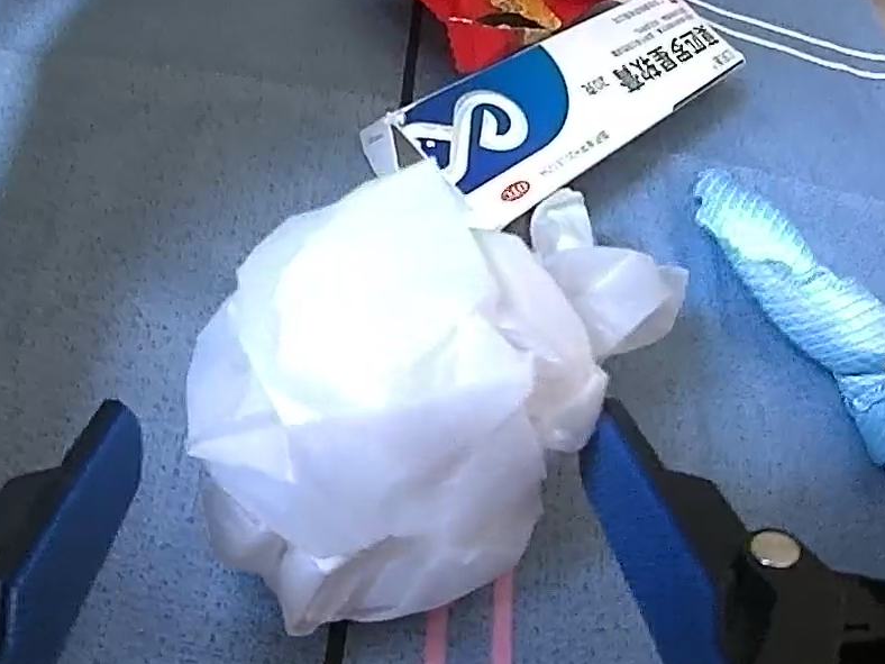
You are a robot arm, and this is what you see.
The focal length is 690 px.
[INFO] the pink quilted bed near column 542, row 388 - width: no pink quilted bed visible
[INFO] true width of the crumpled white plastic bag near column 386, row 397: 6 cm
